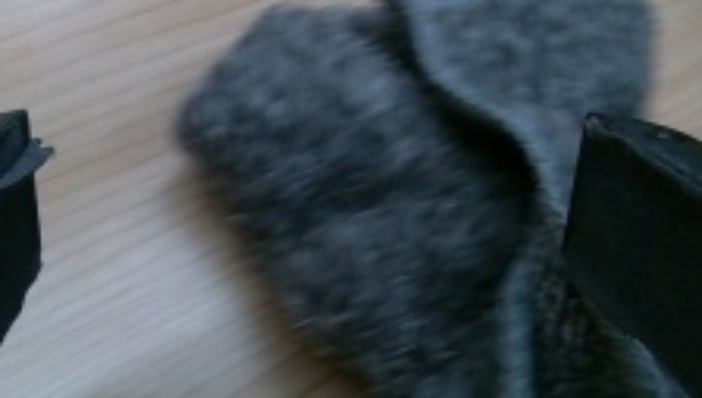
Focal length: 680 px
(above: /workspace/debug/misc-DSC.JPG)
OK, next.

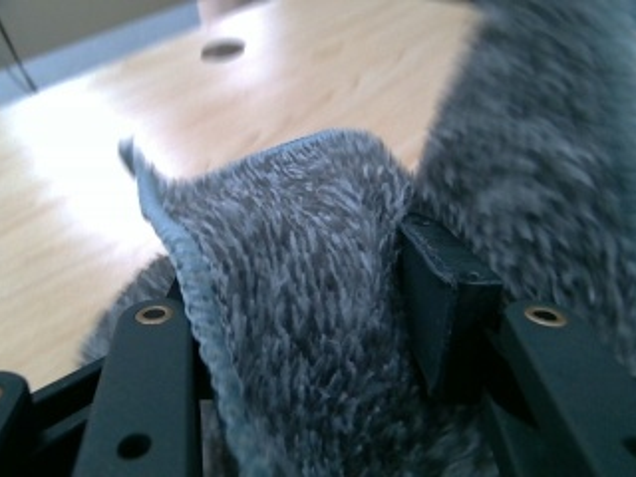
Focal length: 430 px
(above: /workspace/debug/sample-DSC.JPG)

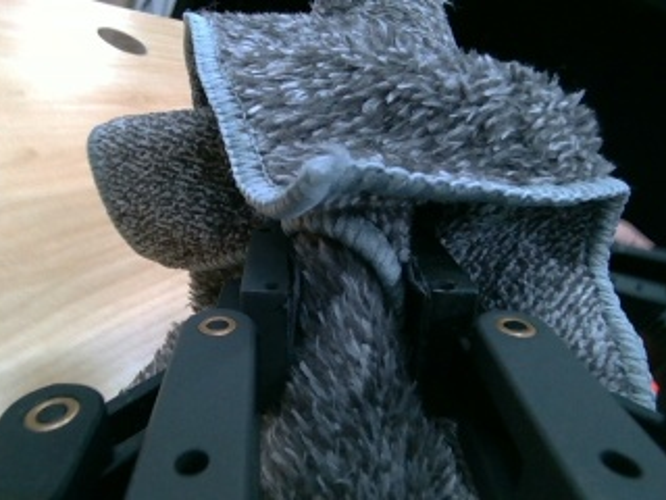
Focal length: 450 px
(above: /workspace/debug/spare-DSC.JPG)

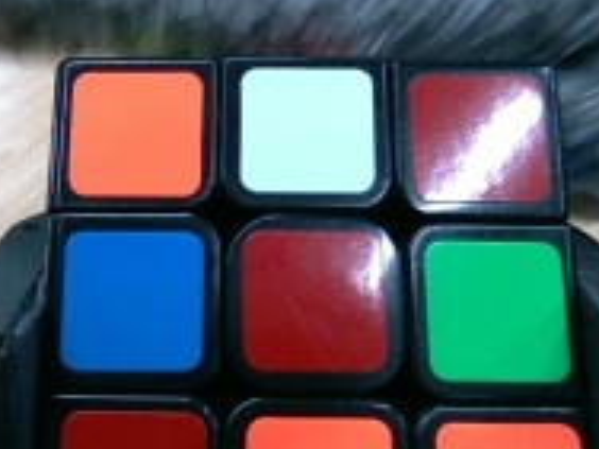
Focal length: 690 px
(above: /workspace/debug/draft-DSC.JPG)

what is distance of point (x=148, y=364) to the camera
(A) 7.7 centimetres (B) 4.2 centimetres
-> (A)
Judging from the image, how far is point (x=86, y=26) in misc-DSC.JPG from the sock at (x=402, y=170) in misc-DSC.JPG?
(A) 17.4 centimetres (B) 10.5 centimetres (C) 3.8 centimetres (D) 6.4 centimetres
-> (B)
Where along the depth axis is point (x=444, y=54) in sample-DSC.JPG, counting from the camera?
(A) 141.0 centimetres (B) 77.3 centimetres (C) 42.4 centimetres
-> (C)
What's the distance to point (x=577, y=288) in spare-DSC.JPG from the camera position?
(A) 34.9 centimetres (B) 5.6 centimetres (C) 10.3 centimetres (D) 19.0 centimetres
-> (C)
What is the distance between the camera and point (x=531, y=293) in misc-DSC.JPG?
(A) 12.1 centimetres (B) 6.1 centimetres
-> (A)
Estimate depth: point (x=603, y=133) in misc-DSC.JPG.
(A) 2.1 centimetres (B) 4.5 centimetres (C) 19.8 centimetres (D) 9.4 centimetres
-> (D)
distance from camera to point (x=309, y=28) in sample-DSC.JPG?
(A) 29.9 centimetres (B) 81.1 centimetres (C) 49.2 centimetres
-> (C)
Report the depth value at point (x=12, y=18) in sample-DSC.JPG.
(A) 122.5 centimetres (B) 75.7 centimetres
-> (A)
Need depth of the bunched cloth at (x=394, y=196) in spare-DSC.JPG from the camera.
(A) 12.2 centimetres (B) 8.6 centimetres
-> (B)
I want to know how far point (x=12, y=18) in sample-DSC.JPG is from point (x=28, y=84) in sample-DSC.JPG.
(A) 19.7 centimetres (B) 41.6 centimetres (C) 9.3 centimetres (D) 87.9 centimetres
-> (A)
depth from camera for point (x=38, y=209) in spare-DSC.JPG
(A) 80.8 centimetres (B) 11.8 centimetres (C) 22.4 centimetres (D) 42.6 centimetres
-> (C)
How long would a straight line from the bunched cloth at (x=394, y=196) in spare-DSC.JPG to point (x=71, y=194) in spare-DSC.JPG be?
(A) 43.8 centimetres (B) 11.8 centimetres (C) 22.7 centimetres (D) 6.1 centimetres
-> (C)
